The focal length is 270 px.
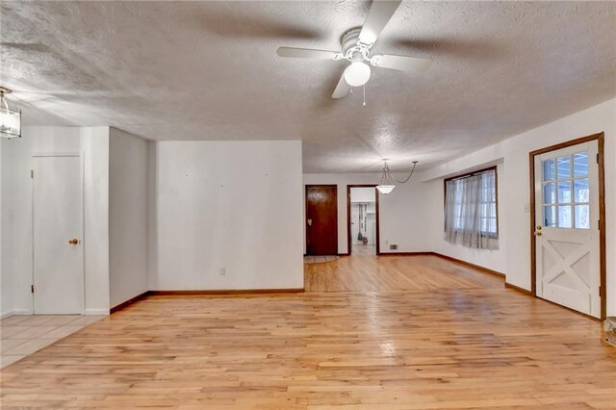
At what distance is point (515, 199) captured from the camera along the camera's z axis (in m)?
4.15

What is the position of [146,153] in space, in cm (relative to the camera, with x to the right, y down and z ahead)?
(-250, -80, 420)

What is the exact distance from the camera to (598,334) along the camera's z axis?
8.73ft

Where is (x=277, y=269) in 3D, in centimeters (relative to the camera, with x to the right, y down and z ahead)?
(-47, 101, 420)

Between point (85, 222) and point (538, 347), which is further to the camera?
point (85, 222)

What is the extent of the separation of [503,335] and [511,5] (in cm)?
279

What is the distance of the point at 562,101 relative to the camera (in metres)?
2.80

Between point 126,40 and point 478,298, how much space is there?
4.73m

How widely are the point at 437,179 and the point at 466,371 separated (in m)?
5.96

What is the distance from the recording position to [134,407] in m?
1.75

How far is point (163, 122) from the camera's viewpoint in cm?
333

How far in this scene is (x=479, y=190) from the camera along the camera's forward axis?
18.6 ft

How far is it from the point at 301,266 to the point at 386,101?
262cm

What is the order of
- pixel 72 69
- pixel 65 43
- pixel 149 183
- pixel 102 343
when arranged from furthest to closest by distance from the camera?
pixel 149 183, pixel 102 343, pixel 72 69, pixel 65 43

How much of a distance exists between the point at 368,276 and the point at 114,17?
16.1ft

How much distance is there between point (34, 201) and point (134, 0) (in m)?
3.33

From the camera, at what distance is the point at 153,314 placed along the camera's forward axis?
3.37 m

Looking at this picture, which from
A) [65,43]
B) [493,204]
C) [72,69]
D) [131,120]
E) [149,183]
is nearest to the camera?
[65,43]

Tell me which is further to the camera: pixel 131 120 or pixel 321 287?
pixel 321 287

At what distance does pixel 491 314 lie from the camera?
323cm

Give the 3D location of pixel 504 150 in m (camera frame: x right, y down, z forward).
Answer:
(3.15, -0.87, 4.34)

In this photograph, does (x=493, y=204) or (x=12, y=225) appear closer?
(x=12, y=225)

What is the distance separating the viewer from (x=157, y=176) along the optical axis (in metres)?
4.23
